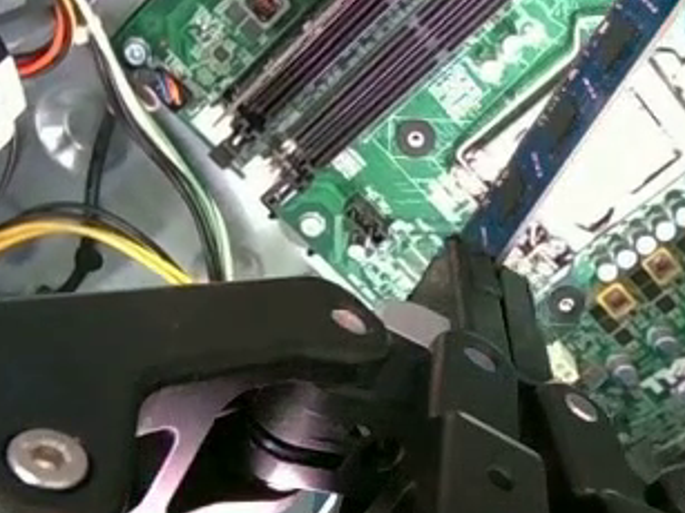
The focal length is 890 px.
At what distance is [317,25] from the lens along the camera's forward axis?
25.3 centimetres

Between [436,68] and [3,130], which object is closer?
[3,130]

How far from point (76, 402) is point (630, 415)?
0.867 feet

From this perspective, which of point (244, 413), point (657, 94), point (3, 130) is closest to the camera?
point (244, 413)

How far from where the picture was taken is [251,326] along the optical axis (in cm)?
10.3

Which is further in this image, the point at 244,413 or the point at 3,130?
the point at 3,130

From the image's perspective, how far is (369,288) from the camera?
11.69 inches

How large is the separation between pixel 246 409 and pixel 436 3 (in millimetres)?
173

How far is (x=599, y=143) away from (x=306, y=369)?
0.185 metres

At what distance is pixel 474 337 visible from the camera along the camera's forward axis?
0.407 feet

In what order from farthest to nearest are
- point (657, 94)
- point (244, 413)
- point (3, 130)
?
point (657, 94) → point (3, 130) → point (244, 413)

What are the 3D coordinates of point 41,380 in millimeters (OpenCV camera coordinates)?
(-27, 11, 81)

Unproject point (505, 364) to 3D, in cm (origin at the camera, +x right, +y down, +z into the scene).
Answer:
(2.3, 1.5, 12.1)

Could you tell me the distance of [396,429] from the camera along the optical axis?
110 millimetres

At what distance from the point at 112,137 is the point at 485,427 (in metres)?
0.224

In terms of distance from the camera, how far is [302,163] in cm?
27.7

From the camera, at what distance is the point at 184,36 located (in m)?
0.269

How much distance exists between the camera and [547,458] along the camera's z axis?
0.110 m

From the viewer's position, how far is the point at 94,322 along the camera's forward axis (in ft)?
0.300

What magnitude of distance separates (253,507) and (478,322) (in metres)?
0.051

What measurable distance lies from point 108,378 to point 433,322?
62 millimetres

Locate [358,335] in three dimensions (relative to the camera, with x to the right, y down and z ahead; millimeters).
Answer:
(2, 10, 112)
